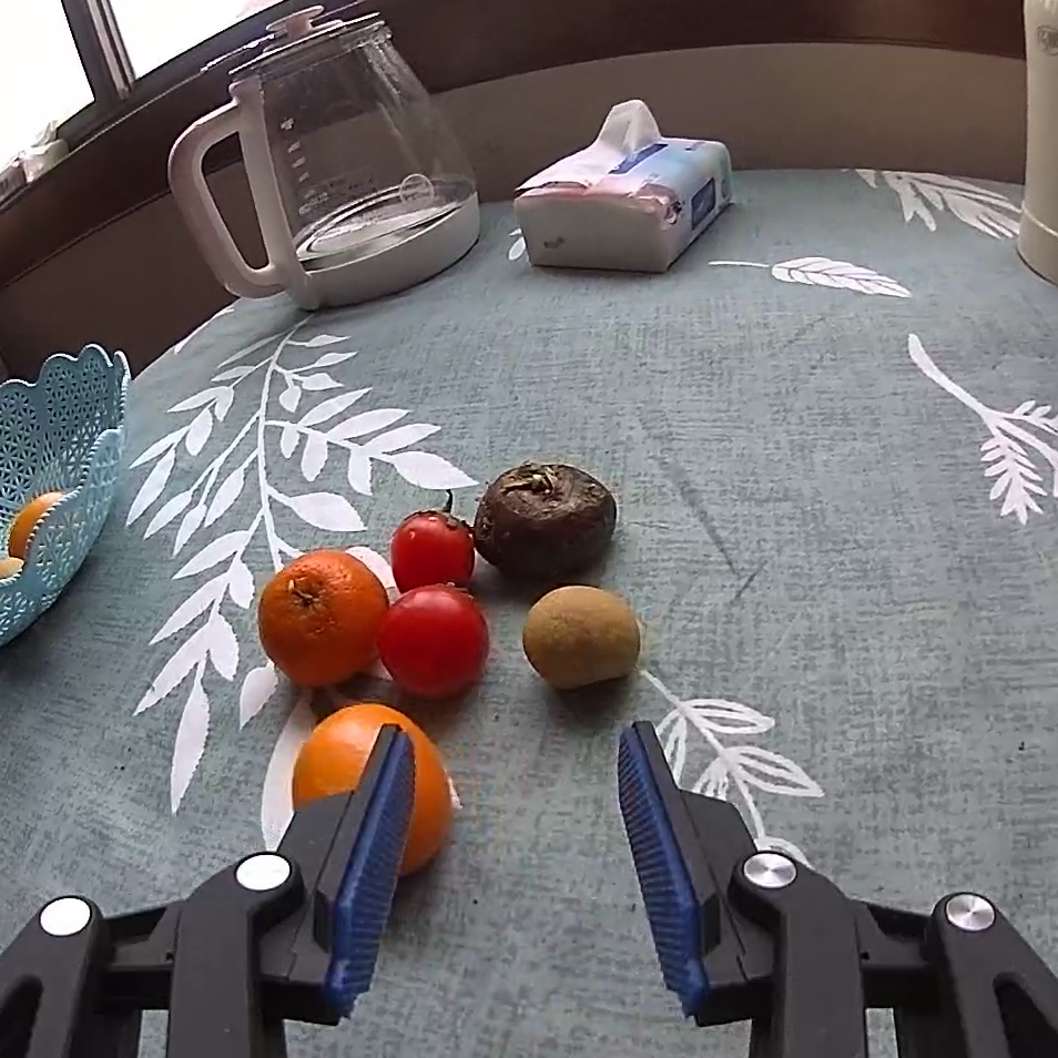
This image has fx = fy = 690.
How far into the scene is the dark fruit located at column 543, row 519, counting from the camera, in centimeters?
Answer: Roughly 19.7 cm from the viewpoint.
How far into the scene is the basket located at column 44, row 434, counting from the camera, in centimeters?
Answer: Roughly 33.4 cm from the viewpoint.
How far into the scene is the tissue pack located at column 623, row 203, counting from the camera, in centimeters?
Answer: Roughly 32.5 cm from the viewpoint.
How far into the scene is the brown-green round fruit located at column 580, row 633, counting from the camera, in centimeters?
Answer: Roughly 16.4 cm from the viewpoint.
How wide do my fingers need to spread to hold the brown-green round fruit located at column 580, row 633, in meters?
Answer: That'd be about 0.029 m.
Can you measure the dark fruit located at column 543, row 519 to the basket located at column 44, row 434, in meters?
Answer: It comes to 0.329 m.
